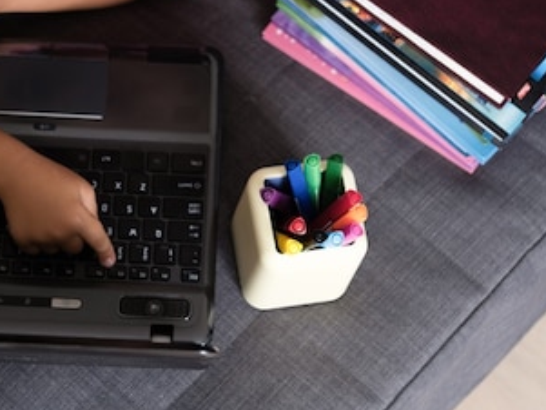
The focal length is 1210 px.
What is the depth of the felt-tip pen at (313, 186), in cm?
96.4
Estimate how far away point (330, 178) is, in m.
0.964
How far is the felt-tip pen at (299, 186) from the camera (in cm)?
96.7
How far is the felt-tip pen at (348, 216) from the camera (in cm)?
93.5
